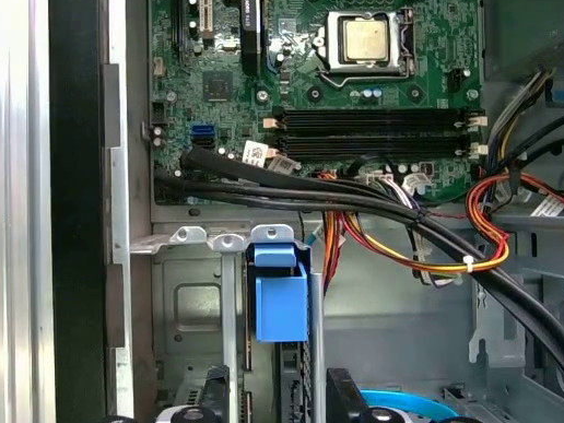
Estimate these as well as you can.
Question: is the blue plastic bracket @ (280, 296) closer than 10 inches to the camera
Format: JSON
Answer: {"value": true}

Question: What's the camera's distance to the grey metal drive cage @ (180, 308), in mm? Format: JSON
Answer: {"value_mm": 322}

